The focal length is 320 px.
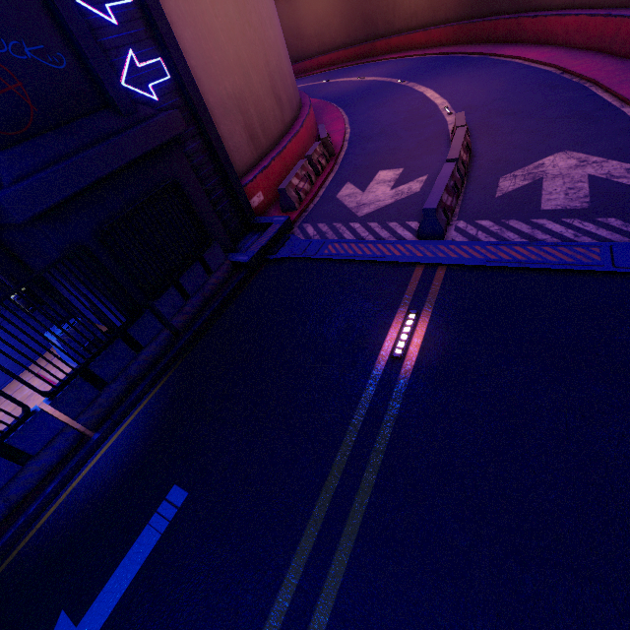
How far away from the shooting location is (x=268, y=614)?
3691 mm

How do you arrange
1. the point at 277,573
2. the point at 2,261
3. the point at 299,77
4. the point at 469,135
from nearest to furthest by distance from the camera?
the point at 277,573, the point at 2,261, the point at 469,135, the point at 299,77

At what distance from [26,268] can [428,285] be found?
10392 millimetres

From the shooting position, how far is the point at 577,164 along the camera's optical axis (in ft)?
27.7

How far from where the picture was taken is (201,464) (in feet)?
17.5

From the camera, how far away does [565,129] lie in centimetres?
1004

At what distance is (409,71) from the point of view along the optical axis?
23375 mm

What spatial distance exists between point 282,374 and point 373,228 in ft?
17.2

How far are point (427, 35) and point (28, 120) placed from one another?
3295 cm

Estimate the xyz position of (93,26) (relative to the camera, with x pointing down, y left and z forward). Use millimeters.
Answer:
(-6037, 4638, 6582)

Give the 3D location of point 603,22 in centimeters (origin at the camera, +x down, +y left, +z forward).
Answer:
(-1249, -1232, 1344)

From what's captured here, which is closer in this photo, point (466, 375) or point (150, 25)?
point (466, 375)

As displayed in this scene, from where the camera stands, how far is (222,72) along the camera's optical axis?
1041 centimetres

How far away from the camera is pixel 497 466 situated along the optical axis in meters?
4.09

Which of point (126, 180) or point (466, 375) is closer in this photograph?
point (466, 375)

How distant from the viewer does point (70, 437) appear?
6.11m

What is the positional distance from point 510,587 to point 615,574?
3.30 ft

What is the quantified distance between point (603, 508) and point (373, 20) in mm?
42732

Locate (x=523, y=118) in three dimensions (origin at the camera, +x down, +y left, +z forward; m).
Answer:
(-7.21, -7.65, 11.57)

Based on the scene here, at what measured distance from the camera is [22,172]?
5715 mm

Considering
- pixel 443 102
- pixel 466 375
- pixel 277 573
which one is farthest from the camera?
pixel 443 102

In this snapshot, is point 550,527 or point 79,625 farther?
point 79,625

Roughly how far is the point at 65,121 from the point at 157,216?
7.81 ft
